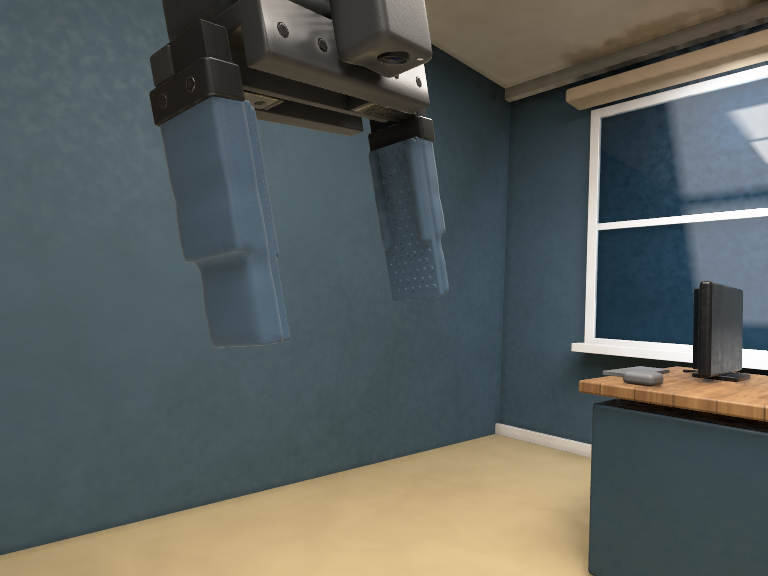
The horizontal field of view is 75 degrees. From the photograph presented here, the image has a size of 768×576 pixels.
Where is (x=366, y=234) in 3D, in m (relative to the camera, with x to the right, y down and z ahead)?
(-0.114, -0.348, 3.231)

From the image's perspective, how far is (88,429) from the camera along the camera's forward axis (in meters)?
2.13

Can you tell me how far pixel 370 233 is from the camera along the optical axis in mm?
3255

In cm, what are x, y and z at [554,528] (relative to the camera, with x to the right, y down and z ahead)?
(82.5, 116.4, 240.3)

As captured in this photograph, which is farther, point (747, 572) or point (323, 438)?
point (323, 438)

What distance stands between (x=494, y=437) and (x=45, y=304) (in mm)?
3329

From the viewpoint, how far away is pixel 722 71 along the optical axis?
10.422 ft

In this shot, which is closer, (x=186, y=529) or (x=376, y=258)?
(x=186, y=529)

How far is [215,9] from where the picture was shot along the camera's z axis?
0.16 m

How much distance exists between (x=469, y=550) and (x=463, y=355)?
6.284ft

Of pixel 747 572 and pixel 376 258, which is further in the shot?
pixel 376 258

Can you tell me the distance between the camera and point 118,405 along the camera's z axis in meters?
2.21

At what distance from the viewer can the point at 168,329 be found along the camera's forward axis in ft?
7.75

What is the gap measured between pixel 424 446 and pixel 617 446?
1.88 m

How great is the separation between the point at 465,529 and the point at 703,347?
1346mm

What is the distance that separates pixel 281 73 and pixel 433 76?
3.86 metres

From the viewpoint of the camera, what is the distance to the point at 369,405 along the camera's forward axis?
3.25 m

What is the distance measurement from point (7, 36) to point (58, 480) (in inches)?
70.38

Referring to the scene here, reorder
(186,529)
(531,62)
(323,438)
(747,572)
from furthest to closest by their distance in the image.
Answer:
(531,62), (323,438), (186,529), (747,572)

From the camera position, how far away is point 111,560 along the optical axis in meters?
1.93

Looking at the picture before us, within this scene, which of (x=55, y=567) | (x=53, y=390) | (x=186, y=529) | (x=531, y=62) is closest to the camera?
(x=55, y=567)

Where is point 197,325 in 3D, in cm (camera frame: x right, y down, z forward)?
(-92.4, 18.6, 246.0)

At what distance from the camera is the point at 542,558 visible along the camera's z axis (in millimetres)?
2099
